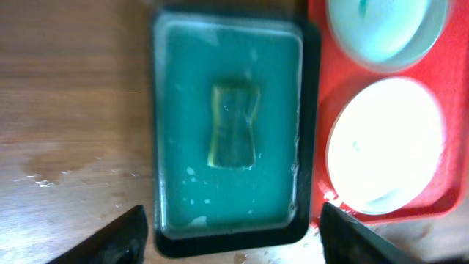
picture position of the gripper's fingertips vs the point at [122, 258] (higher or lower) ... higher
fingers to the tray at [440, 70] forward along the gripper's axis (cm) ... 30.2
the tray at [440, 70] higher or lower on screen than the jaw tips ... higher
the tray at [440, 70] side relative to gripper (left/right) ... right
